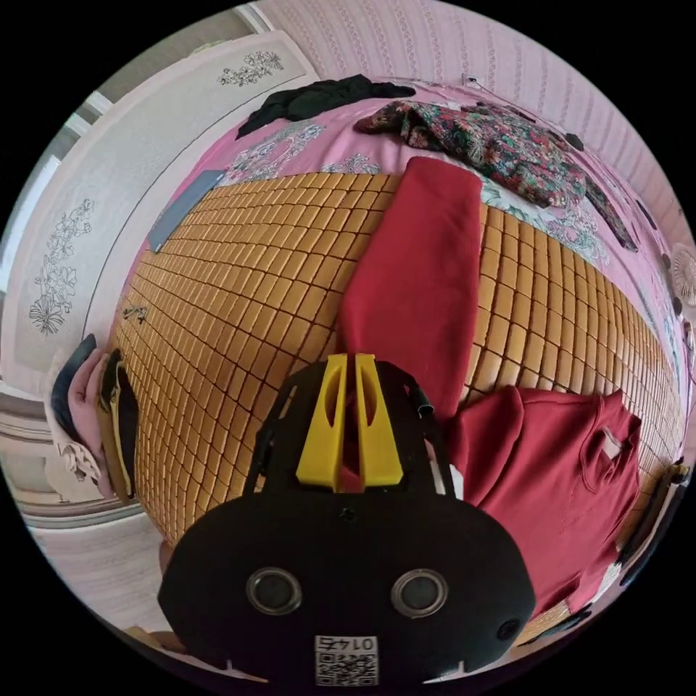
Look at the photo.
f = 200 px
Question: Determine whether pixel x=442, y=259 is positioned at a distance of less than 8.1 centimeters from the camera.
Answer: No

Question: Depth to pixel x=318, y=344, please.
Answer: Close to 21.3 centimeters.

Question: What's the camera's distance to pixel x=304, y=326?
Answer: Around 22.0 centimeters.

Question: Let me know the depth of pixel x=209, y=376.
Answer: Close to 24.4 centimeters.

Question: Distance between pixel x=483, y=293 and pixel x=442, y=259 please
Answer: 5.9 centimeters

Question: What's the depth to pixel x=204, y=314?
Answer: That's 26.5 centimeters.

